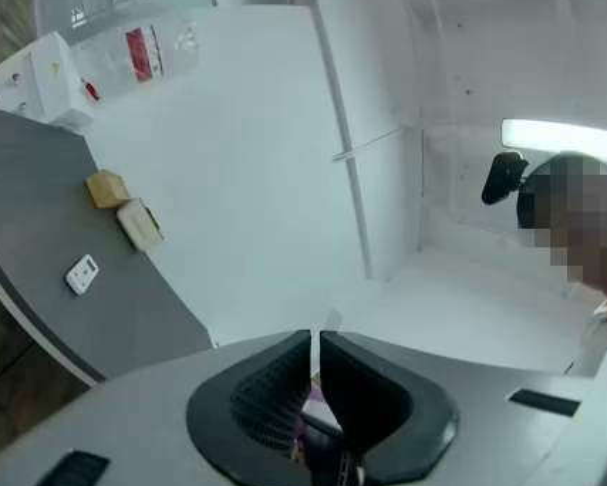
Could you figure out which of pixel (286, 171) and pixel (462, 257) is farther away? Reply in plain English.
Pixel (462, 257).
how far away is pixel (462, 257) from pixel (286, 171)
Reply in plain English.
That's roughly 2.22 meters.
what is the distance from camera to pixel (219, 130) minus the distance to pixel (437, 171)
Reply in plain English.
-1.06 meters, approximately.
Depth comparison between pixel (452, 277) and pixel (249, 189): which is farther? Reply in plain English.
Pixel (452, 277) is further.
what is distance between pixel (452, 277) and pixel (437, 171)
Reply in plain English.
Around 1.15 meters, point to point.
